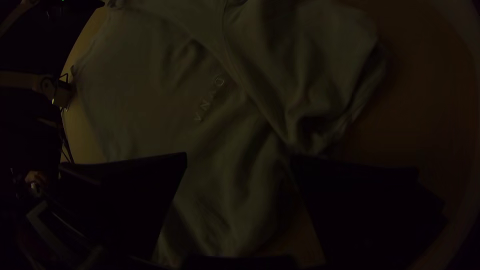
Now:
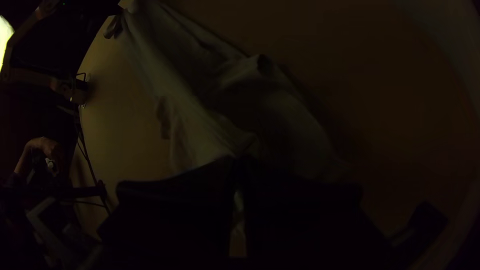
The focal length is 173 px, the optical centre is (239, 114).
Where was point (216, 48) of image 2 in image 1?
out of view
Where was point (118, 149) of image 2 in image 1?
[112, 130]
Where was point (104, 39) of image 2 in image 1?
[88, 36]
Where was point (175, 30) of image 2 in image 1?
out of view
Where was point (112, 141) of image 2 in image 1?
[104, 125]
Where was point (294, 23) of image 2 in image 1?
out of view
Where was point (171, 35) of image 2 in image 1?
out of view
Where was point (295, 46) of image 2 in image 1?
out of view
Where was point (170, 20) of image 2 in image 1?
out of view
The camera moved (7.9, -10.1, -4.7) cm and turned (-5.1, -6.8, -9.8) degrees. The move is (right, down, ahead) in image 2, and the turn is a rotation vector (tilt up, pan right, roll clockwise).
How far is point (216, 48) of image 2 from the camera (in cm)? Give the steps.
Match in image 1: out of view, so can't triangulate
Depth ~ 20.8 cm
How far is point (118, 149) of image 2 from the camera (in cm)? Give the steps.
Match in image 1: (112, 130)
Lens distortion: too large to triangulate
Depth ~ 29.3 cm
